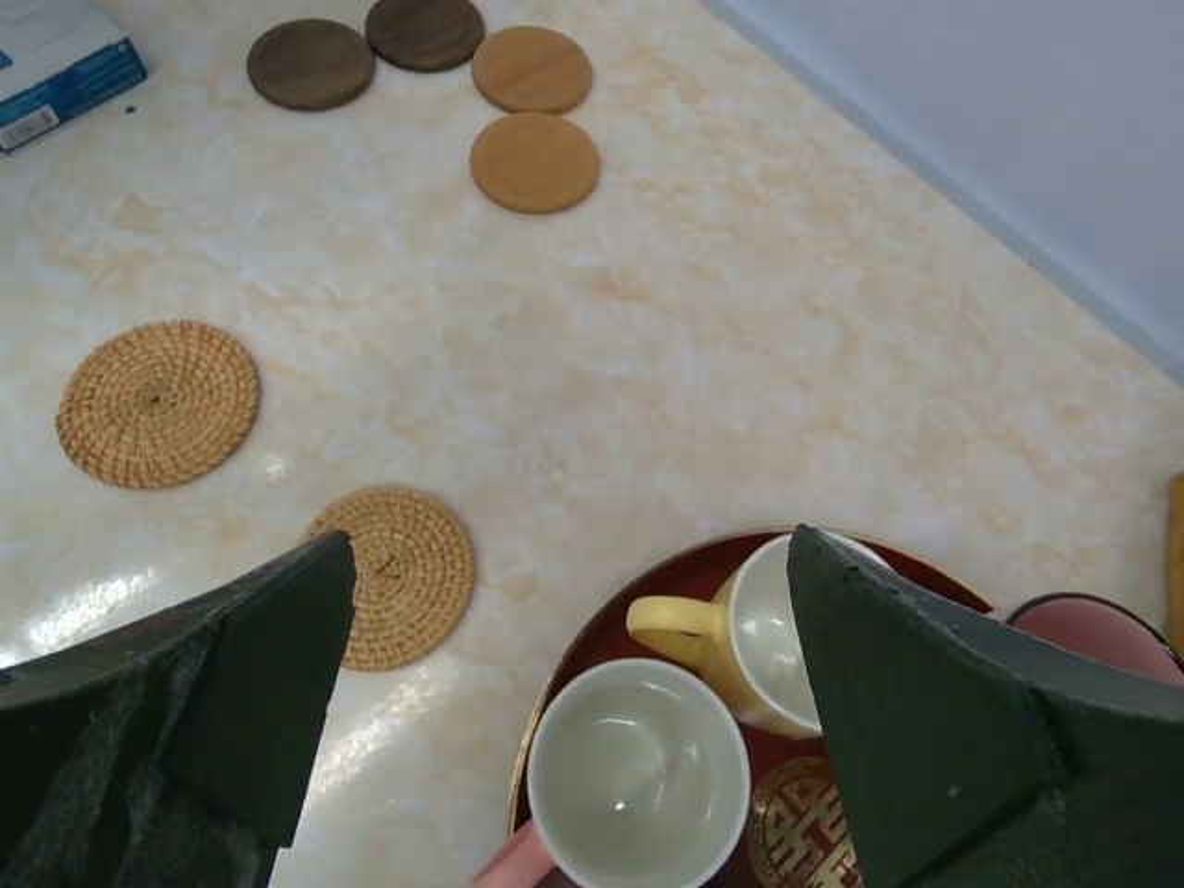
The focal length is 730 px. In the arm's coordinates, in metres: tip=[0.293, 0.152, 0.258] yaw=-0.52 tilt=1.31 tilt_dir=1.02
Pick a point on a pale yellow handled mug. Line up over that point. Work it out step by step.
Pale yellow handled mug: pixel (726, 633)
Going straight down, the gripper lands at: (522, 691)
Gap right in the picture ≈ 0.076 m
Gap up in the picture ≈ 0.010 m
Picture right, in the arm's axes = (cos(yaw), sin(yaw)) = (cos(-0.52), sin(-0.52)) = (0.868, -0.497)
Picture up, in the arm's axes = (-sin(yaw), cos(yaw)) = (0.497, 0.868)
Move = gap right × picture right + gap up × picture up = 0.076 × (0.868, -0.497) + 0.010 × (0.497, 0.868) = (0.071, -0.029) m
Target = tip + move = (0.293, 0.152) + (0.071, -0.029) = (0.364, 0.123) m
Length of the move = √(0.071² + (-0.029)²) = 0.077 m
Lined up before moving (within 0.02 m)? 0.077 ≥ 0.02, so no
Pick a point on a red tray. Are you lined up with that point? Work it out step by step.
Red tray: pixel (796, 846)
Going straight down, the gripper lands at: (522, 691)
Gap right in the picture ≈ 0.135 m
Gap up in the picture ≈ -0.073 m
Picture right, in the arm's axes = (cos(yaw), sin(yaw)) = (cos(-0.52), sin(-0.52)) = (0.868, -0.497)
Picture up, in the arm's axes = (-sin(yaw), cos(yaw)) = (0.497, 0.868)
Move = gap right × picture right + gap up × picture up = 0.135 × (0.868, -0.497) + (-0.073) × (0.497, 0.868) = (0.081, -0.130) m
Target = tip + move = (0.293, 0.152) + (0.081, -0.130) = (0.374, 0.022) m
Length of the move = √(0.081² + (-0.130)²) = 0.153 m
Lined up (within 0.02 m)? 0.153 ≥ 0.02, so no
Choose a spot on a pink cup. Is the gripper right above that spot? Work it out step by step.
Pink cup: pixel (1092, 628)
Going straight down, the gripper lands at: (522, 691)
Gap right in the picture ≈ 0.228 m
Gap up in the picture ≈ 0.012 m
Picture right, in the arm's axes = (cos(yaw), sin(yaw)) = (cos(-0.52), sin(-0.52)) = (0.868, -0.497)
Picture up, in the arm's axes = (-sin(yaw), cos(yaw)) = (0.497, 0.868)
Move = gap right × picture right + gap up × picture up = 0.228 × (0.868, -0.497) + 0.012 × (0.497, 0.868) = (0.204, -0.103) m
Target = tip + move = (0.293, 0.152) + (0.204, -0.103) = (0.497, 0.049) m
Length of the move = √(0.204² + (-0.103)²) = 0.229 m
Lined up (within 0.02 m)? 0.229 ≥ 0.02, so no
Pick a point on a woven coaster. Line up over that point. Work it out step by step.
Woven coaster: pixel (158, 407)
Going straight down, the gripper lands at: (522, 691)
Gap right in the picture ≈ -0.213 m
Gap up in the picture ≈ 0.150 m
Picture right, in the arm's axes = (cos(yaw), sin(yaw)) = (cos(-0.52), sin(-0.52)) = (0.868, -0.497)
Picture up, in the arm's axes = (-sin(yaw), cos(yaw)) = (0.497, 0.868)
Move = gap right × picture right + gap up × picture up = -0.213 × (0.868, -0.497) + 0.150 × (0.497, 0.868) = (-0.110, 0.236) m
Target = tip + move = (0.293, 0.152) + (-0.110, 0.236) = (0.183, 0.388) m
Length of the move = √((-0.110)² + 0.236²) = 0.260 m
Lined up before moving (within 0.02 m)? 0.260 ≥ 0.02, so no
